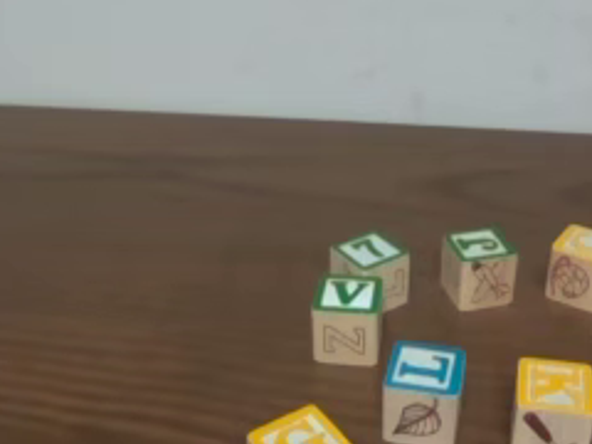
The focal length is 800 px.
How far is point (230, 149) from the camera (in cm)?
58.5
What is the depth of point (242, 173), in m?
0.55
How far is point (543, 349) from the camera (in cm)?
38.5
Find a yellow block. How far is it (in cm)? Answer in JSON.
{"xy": [553, 383], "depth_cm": 31.8}
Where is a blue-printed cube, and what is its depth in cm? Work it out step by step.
Position in the image: (427, 366)
Opposite edges: (383, 389), (461, 400)
Apparent size = √((461 - 383)² + (400 - 389)²) = 79 px
True size ≈ 3.1 cm
Depth = focal length · true size / apparent size = 800 · 3.1 / 79 = 31.4 cm
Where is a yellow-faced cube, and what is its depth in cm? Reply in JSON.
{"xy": [585, 250], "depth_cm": 40.1}
